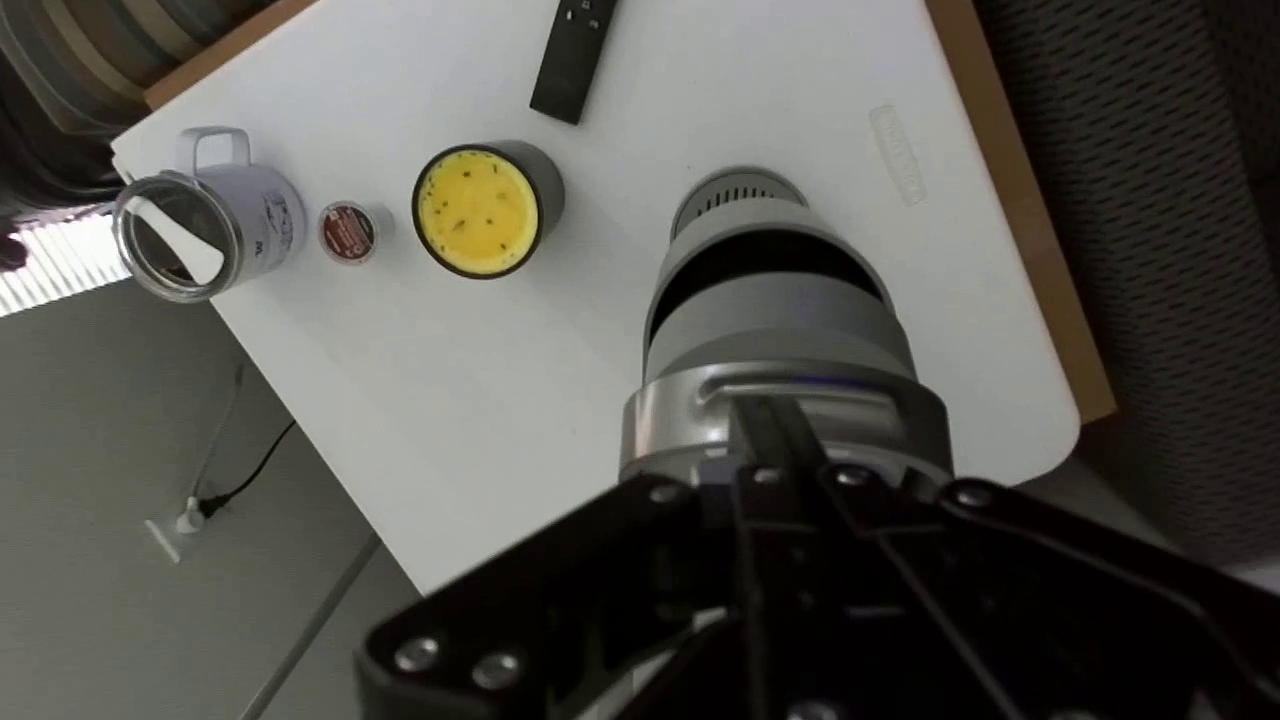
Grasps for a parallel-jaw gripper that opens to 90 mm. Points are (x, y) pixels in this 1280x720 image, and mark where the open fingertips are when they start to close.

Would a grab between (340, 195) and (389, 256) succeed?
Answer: Yes

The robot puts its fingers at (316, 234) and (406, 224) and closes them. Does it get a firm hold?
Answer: No

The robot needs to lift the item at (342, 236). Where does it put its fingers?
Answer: [[331, 187], [390, 270]]

